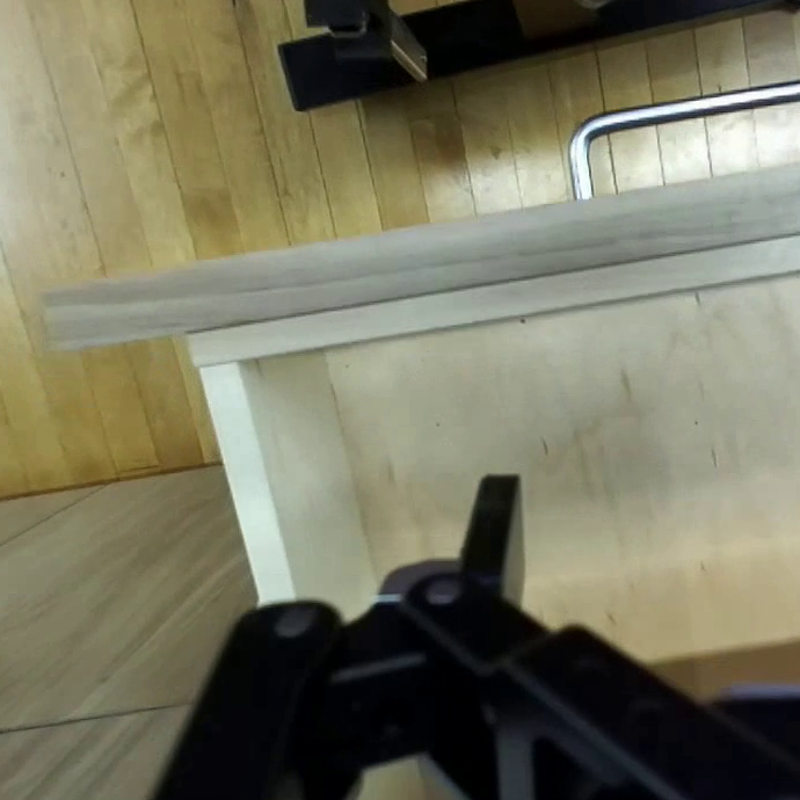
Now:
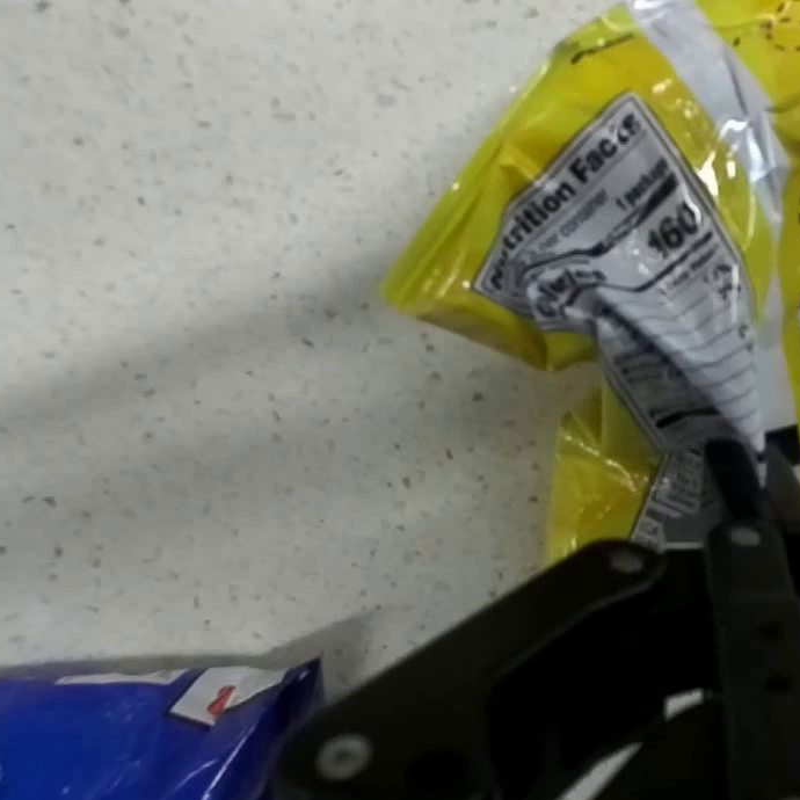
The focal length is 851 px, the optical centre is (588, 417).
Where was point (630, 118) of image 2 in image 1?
out of view
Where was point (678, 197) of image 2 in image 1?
out of view
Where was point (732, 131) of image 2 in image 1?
out of view
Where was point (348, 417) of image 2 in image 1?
out of view
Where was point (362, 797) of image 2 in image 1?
on the gripper
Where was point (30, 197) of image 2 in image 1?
out of view
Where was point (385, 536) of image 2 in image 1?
out of view
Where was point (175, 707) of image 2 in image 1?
out of view
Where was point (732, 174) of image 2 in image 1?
out of view
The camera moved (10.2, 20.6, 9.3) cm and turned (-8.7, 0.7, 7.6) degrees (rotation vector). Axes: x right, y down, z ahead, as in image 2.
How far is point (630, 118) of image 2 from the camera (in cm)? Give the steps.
Match in image 1: out of view, so can't triangulate
Estimated depth ≈ 13.5 cm
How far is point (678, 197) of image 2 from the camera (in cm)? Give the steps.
Match in image 1: out of view, so can't triangulate
Estimated depth ≈ 13.8 cm
